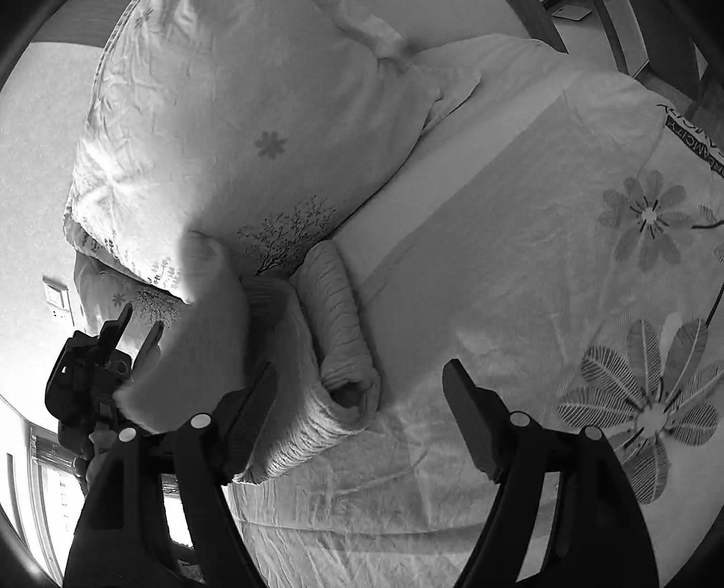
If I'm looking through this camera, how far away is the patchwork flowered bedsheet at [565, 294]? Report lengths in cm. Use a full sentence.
The depth of the patchwork flowered bedsheet at [565, 294] is 12.1 cm.
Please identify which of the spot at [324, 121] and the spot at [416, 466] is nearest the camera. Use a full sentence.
Of the spot at [324, 121] and the spot at [416, 466], the shallower in depth is the spot at [416, 466].
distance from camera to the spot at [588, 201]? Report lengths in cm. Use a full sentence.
Measured from the camera, the spot at [588, 201] is 11.7 cm away.
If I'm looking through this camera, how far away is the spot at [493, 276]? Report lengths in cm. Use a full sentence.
The spot at [493, 276] has a depth from the camera of 15.8 cm.
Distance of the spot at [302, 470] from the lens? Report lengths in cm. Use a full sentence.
The spot at [302, 470] appears at a camera distance of 23.7 cm.
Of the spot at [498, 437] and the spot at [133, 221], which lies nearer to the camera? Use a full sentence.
Weighing the spot at [498, 437] against the spot at [133, 221] for camera distance, the nearer is the spot at [498, 437].
